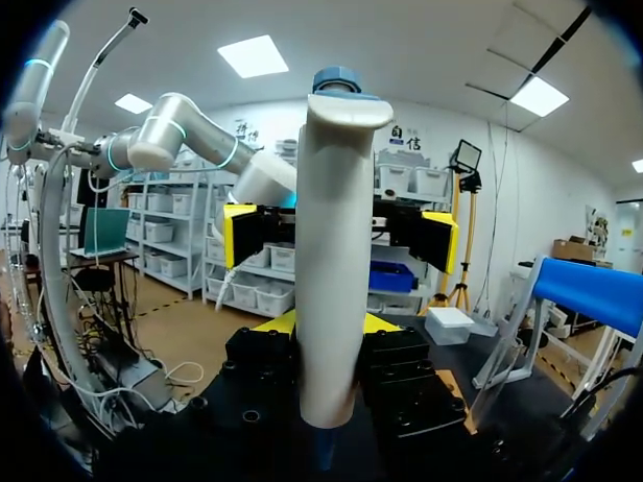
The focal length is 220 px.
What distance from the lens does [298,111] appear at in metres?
2.413

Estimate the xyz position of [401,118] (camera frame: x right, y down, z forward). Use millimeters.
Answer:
(928, -1431, 2170)

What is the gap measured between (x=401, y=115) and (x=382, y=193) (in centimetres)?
133.6

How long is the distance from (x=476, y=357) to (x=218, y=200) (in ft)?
7.866

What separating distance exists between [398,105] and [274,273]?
2.358 meters

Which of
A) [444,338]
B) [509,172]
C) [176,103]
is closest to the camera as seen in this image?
[176,103]

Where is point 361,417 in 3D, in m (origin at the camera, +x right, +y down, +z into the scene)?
(0.057, 0.270, 0.250)

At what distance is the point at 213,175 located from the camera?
6.954ft

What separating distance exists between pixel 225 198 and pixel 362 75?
76.87 inches

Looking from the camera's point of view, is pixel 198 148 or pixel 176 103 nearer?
pixel 176 103

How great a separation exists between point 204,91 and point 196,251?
7.087ft

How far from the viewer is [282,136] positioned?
2468 mm

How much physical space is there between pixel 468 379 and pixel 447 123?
2717 millimetres

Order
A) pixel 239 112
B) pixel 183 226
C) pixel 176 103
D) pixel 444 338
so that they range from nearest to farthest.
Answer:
pixel 176 103, pixel 444 338, pixel 239 112, pixel 183 226

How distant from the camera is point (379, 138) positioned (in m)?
2.240

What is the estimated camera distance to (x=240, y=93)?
227.8 cm

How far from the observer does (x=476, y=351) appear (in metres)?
0.409

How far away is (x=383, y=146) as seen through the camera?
2.237m

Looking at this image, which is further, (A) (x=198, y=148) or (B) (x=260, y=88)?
(B) (x=260, y=88)

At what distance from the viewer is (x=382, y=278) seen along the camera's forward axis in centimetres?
172.5

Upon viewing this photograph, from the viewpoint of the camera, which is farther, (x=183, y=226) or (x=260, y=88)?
(x=183, y=226)

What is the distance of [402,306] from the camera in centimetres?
214.8

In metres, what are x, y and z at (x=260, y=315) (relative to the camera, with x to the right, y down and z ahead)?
(-0.645, 0.787, 2.169)
